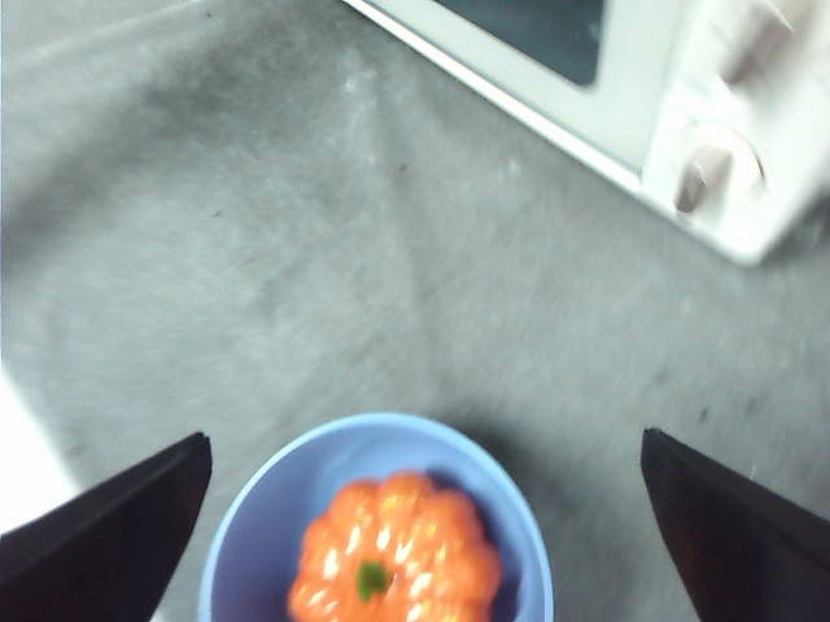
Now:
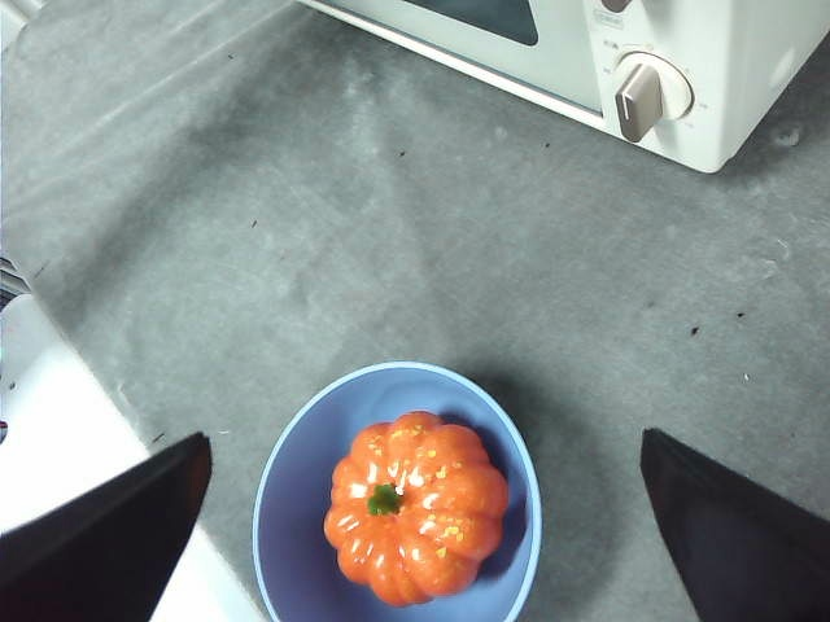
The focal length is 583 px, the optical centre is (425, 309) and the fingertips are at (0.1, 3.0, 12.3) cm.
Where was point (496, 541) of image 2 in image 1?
out of view
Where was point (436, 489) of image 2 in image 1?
[433, 569]
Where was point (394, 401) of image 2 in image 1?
[378, 452]
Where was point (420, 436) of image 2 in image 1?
[418, 504]
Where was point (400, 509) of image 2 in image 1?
[388, 589]
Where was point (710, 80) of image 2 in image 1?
[788, 170]
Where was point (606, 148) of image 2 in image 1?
[626, 205]
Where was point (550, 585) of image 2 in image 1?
out of view
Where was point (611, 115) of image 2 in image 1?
[652, 178]
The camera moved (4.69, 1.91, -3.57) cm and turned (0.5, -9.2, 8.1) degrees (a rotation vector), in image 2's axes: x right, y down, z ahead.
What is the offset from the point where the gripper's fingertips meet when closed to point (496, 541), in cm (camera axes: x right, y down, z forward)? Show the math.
Match in image 1: out of view, so can't triangulate
Estimated depth ≈ 24.5 cm
Right of the camera = (x − centre x) × depth ÷ focal length = (496 − 425) × 24.5 ÷ 583 = 3.0 cm
Down from the camera = (y − centre y) × depth ÷ focal length = (541 − 309) × 24.5 ÷ 583 = 9.7 cm
Offset = (right, down, depth) − fingertips = (3.0, 9.7, 24.5) − (0.1, 3.0, 12.3) = (2.9, 6.7, 12.2) cm
If I closed now, would that point be between the fingertips? no
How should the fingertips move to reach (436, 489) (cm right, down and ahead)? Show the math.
Match in image 1: (433, 569)
Lens distortion: small
Without the rotation = (433, 569) rotated by (-0.5, 9.2, -8.1) degrees = (566, 570)
Parallax in x = 566 − 436 = 130 px
Pixels from centre = 566 − 425 = 141 px
Depth = (focal length × move right − pixels from centre × move ahead) ÷ parallax = (583 × 4.69 − 141 × (-3.57)) ÷ 130 = (2734.27 − (-503.37)) ÷ 130 = 3237.64 ÷ 130 = 24.9 cm
Right of the camera = (x − centre x) × depth ÷ focal length = (436 − 425) × 24.9 ÷ 583 = 0.5 cm
Down from the camera = (y − centre y) × depth ÷ focal length = (489 − 309) × 24.9 ÷ 583 = 7.7 cm
Offset = (right, down, depth) − fingertips = (0.5, 7.7, 24.9) − (0.1, 3.0, 12.3) = (0.4, 4.7, 12.6) cm
If I closed now, would that point be between the fingertips? no
